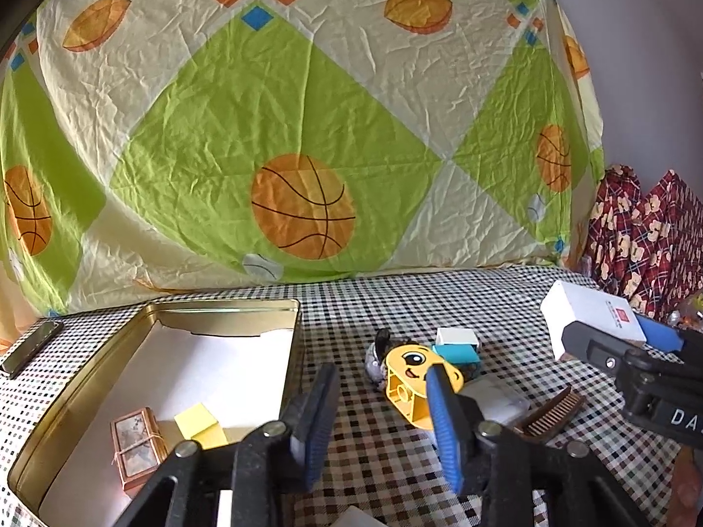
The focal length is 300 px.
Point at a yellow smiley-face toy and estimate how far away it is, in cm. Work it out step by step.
Pixel: (408, 363)
Endpoints: (397, 409), (436, 354)
Span in the image = sqrt((436 - 397)^2 + (409 - 354)^2) = 67 px
Physical span: about 4.8 cm
Distance from the camera = focal length * physical span / span in the image = 300 * 4.8 / 67 = 21.5 cm
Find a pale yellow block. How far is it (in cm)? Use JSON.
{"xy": [195, 422], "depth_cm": 15.8}
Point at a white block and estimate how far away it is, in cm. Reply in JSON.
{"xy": [568, 303], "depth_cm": 15.1}
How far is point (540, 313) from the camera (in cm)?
41.4
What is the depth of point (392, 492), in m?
0.16
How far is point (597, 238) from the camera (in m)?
0.68
